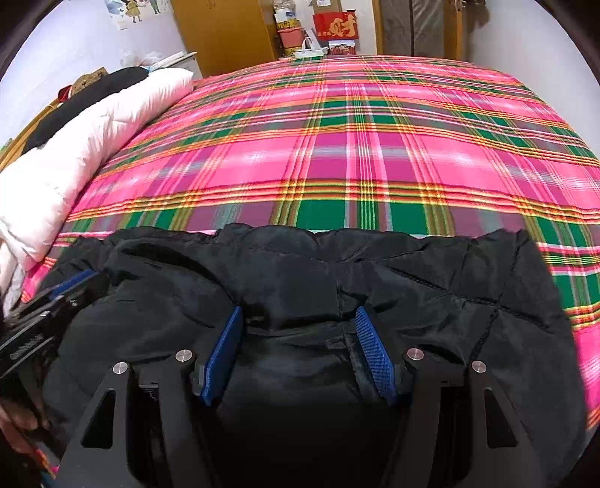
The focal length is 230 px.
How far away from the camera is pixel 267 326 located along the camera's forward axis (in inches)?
4.54

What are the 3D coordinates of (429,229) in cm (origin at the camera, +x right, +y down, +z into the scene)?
(11.5, -1.9, 17.7)

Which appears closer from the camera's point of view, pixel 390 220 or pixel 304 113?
pixel 390 220

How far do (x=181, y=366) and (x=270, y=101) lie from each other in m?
0.50

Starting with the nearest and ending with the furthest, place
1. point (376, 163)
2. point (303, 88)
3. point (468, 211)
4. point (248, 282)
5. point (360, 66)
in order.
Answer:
point (248, 282) < point (468, 211) < point (376, 163) < point (303, 88) < point (360, 66)

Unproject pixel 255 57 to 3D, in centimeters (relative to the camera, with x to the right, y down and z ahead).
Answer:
(-36.8, -167.9, 145.9)

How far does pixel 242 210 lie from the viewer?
9.00 inches

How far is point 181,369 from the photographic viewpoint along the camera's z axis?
61 millimetres

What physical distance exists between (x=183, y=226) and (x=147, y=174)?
0.22 metres

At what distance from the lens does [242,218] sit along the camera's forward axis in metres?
0.22

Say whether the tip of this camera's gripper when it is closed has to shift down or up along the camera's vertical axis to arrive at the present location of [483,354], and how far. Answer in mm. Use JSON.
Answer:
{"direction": "down", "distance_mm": 30}

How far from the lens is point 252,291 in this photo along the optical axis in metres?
0.12

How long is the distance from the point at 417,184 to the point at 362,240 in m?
0.11

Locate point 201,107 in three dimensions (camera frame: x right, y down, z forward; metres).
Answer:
(-0.276, -0.405, 0.520)

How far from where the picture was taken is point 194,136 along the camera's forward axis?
0.39m

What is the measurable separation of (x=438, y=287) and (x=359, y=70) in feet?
2.04

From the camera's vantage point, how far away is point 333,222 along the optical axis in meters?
0.20

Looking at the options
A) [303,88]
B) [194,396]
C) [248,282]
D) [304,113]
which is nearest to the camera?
[194,396]

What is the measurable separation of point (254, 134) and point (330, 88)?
0.23 m

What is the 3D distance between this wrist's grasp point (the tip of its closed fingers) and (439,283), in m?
0.10

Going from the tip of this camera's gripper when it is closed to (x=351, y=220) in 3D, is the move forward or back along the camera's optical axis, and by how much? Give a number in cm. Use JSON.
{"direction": "forward", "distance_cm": 6.8}

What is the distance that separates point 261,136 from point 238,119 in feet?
0.39

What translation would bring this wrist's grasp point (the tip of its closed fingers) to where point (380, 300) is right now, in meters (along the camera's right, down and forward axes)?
(0.048, -0.007, 0.001)

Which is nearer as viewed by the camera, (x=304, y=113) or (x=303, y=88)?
(x=304, y=113)

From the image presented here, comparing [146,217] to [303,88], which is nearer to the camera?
[146,217]

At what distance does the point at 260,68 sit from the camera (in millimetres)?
676

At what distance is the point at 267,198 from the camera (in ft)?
0.76
